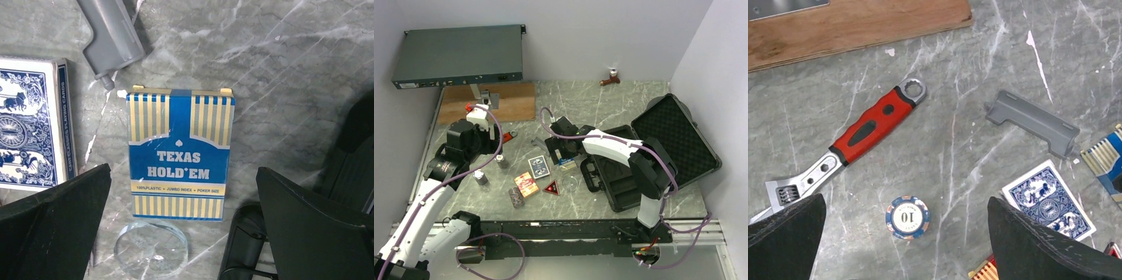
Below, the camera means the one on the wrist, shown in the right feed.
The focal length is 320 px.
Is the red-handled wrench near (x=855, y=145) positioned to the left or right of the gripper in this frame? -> left
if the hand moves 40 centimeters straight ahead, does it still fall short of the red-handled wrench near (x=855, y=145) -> no
